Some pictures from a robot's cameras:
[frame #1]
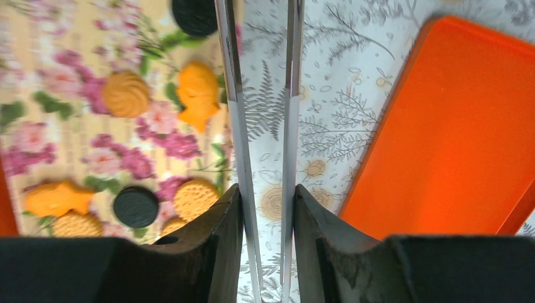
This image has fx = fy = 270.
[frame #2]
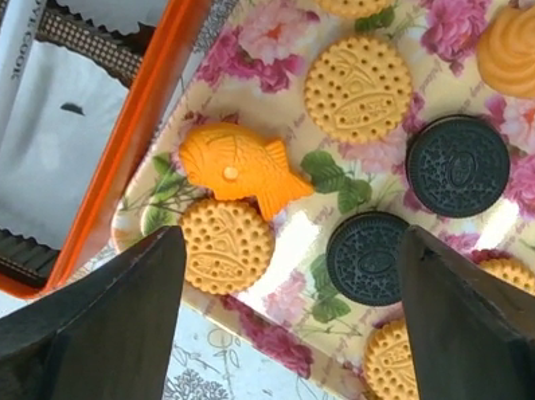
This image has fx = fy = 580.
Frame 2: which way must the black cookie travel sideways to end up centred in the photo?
Left.
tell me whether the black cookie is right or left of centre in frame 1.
Left.
